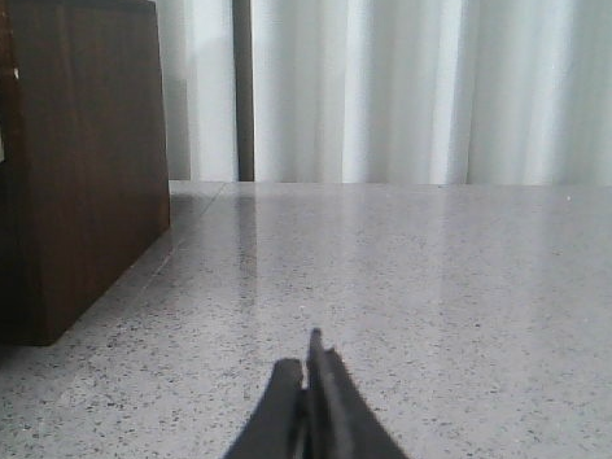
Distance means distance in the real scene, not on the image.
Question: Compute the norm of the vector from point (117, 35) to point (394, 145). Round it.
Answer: Roughly 0.41 m.

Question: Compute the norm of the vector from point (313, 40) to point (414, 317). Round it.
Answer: Roughly 0.44 m.

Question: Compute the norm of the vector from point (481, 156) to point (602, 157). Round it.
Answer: Roughly 0.14 m.

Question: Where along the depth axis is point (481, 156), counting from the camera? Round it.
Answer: 0.80 m.

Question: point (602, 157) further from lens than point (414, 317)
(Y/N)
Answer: Y

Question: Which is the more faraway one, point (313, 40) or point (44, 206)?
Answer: Point (313, 40), I'd say.

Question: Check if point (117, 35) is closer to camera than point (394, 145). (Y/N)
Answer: Y

